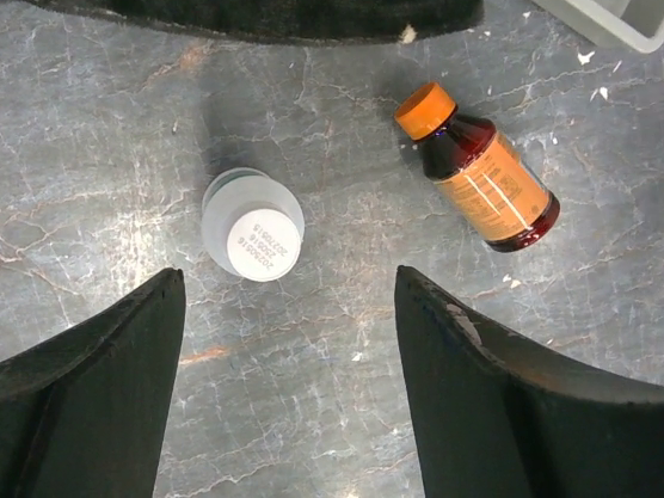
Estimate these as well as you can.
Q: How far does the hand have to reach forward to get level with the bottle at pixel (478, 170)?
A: 10.2 centimeters
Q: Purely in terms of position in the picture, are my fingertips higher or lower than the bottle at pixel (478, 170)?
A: lower
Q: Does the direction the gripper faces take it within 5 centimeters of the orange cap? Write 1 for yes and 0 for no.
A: 0
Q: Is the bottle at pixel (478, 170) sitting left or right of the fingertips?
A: right
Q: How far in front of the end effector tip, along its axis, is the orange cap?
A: 12.6 centimeters
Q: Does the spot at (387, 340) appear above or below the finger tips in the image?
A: below
